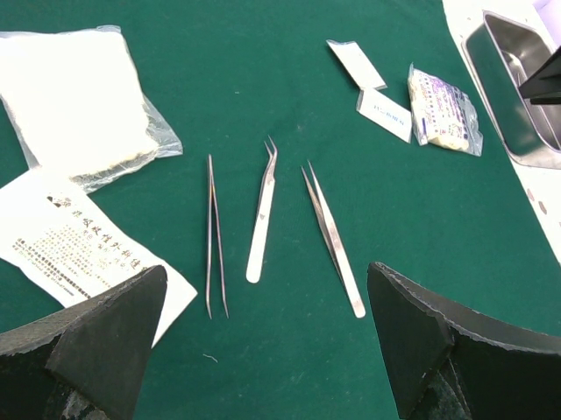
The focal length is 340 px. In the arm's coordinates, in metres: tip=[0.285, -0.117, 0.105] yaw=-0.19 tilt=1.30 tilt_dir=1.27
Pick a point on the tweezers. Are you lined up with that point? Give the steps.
Tweezers: at (326, 222)
Spot straight below the gripper: (220, 304)
Gap right in the picture ≈ 0.082 m
Gap up in the picture ≈ 0.071 m
Picture right, in the arm's axes = (cos(yaw), sin(yaw)) = (cos(-0.19), sin(-0.19)) = (0.982, -0.189)
Picture up, in the arm's axes = (-sin(yaw), cos(yaw)) = (0.189, 0.982)
Move = gap right · picture right + gap up · picture up = 0.082 · (0.982, -0.189) + 0.071 · (0.189, 0.982) = (0.094, 0.054) m
Goal = tip + move = (0.285, -0.117) + (0.094, 0.054) = (0.379, -0.063) m
Length of the move = √(0.094² + 0.054²) = 0.108 m
Lined up (within 0.02 m)? 0.108 ≥ 0.02, so no
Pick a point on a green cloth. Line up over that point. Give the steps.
Green cloth: at (234, 72)
Spot straight below the gripper: (220, 304)
Gap right in the picture ≈ -0.005 m (measured parallel to the ground, though from here the point appears right of the landing spot)
Gap up in the picture ≈ 0.205 m
Picture right, in the arm's axes = (cos(yaw), sin(yaw)) = (cos(-0.19), sin(-0.19)) = (0.982, -0.189)
Picture up, in the arm's axes = (-sin(yaw), cos(yaw)) = (0.189, 0.982)
Move = gap right · picture right + gap up · picture up = -0.005 · (0.982, -0.189) + 0.205 · (0.189, 0.982) = (0.034, 0.202) m
Goal = tip + move = (0.285, -0.117) + (0.034, 0.202) = (0.319, 0.085) m
Length of the move = √(0.034² + 0.202²) = 0.205 m
Already lined up (within 0.02 m)? 0.205 ≥ 0.02, so no
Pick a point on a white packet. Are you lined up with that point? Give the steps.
White packet: at (86, 124)
Spot straight below the gripper: (220, 304)
Gap right in the picture ≈ -0.100 m
Gap up in the picture ≈ 0.103 m
Picture right, in the arm's axes = (cos(yaw), sin(yaw)) = (cos(-0.19), sin(-0.19)) = (0.982, -0.189)
Picture up, in the arm's axes = (-sin(yaw), cos(yaw)) = (0.189, 0.982)
Move = gap right · picture right + gap up · picture up = -0.100 · (0.982, -0.189) + 0.103 · (0.189, 0.982) = (-0.079, 0.120) m
Goal = tip + move = (0.285, -0.117) + (-0.079, 0.120) = (0.206, 0.003) m
Length of the move = √((-0.079)² + 0.120²) = 0.144 m
Lined up (within 0.02 m)? 0.144 ≥ 0.02, so no
